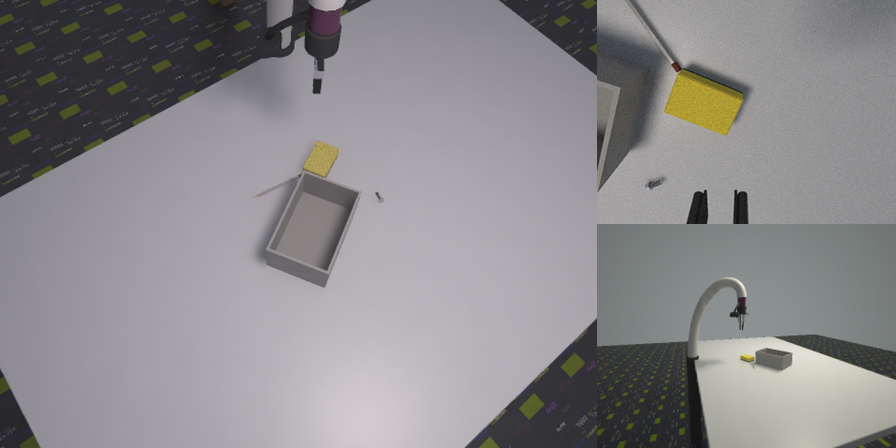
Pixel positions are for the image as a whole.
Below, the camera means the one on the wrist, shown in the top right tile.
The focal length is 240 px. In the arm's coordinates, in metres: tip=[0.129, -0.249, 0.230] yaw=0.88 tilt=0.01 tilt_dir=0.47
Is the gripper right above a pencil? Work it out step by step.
Pencil: at (646, 25)
Spot straight below the gripper: (733, 79)
Gap right in the image ≈ -0.108 m
Gap up in the image ≈ 0.074 m
Image right, in the arm's axes = (cos(yaw), sin(yaw)) = (cos(0.88), sin(0.88)) = (0.637, 0.771)
Image up, in the arm's axes = (-sin(yaw), cos(yaw)) = (-0.771, 0.637)
Move = gap right * image right + gap up * image up = -0.108 * (0.637, 0.771) + 0.074 * (-0.771, 0.637) = (-0.126, -0.036) m
Goal = tip + move = (0.129, -0.249) + (-0.126, -0.036) = (0.003, -0.285) m
Length of the move = sqrt((-0.126)^2 + (-0.036)^2) = 0.131 m
Lined up (within 0.02 m)? 0.131 >= 0.02, so no
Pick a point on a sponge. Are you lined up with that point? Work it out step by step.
Sponge: at (704, 102)
Spot straight below the gripper: (733, 79)
Gap right in the image ≈ -0.037 m
Gap up in the image ≈ -0.021 m
Image right, in the arm's axes = (cos(yaw), sin(yaw)) = (cos(0.88), sin(0.88)) = (0.637, 0.771)
Image up, in the arm's axes = (-sin(yaw), cos(yaw)) = (-0.771, 0.637)
Move = gap right * image right + gap up * image up = -0.037 * (0.637, 0.771) + (-0.021) * (-0.771, 0.637) = (-0.007, -0.042) m
Goal = tip + move = (0.129, -0.249) + (-0.007, -0.042) = (0.122, -0.291) m
Length of the move = sqrt((-0.007)^2 + (-0.042)^2) = 0.043 m
Lined up (within 0.02 m)? 0.043 >= 0.02, so no
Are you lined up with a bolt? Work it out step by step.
Bolt: at (653, 185)
Spot straight below the gripper: (733, 79)
Gap right in the image ≈ -0.127 m
Gap up in the image ≈ -0.170 m
Image right, in the arm's axes = (cos(yaw), sin(yaw)) = (cos(0.88), sin(0.88)) = (0.637, 0.771)
Image up, in the arm's axes = (-sin(yaw), cos(yaw)) = (-0.771, 0.637)
Move = gap right * image right + gap up * image up = -0.127 * (0.637, 0.771) + (-0.170) * (-0.771, 0.637) = (0.050, -0.206) m
Goal = tip + move = (0.129, -0.249) + (0.050, -0.206) = (0.179, -0.455) m
Length of the move = sqrt(0.050^2 + (-0.206)^2) = 0.212 m
Lined up (within 0.02 m)? 0.212 >= 0.02, so no
